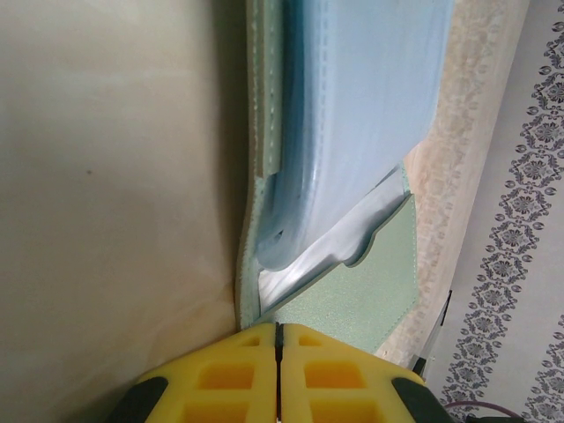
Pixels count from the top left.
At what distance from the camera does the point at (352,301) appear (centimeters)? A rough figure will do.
14
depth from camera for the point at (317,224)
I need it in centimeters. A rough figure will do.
8
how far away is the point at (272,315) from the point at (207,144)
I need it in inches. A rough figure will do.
2
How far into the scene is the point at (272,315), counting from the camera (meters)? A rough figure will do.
0.09
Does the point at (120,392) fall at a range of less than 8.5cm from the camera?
yes
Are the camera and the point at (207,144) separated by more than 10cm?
no
